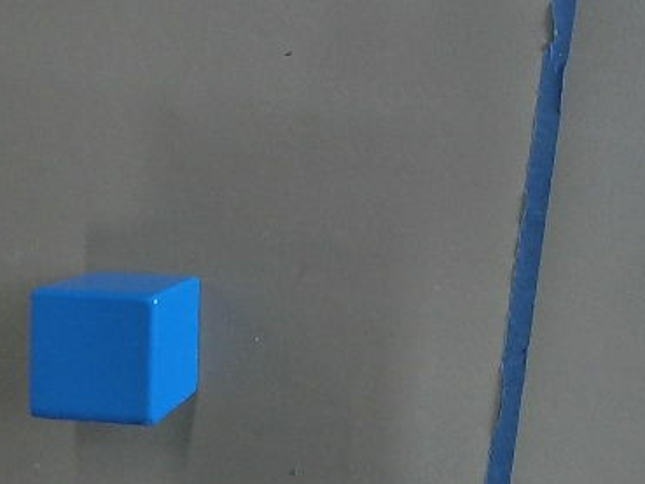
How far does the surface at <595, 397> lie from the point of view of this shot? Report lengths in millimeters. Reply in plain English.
Depth: 324 mm.
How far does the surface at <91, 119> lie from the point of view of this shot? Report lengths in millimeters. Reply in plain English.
Depth: 351 mm.
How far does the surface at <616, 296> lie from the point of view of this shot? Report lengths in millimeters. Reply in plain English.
Depth: 319 mm.
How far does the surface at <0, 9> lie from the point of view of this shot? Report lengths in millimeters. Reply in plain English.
Depth: 353 mm.
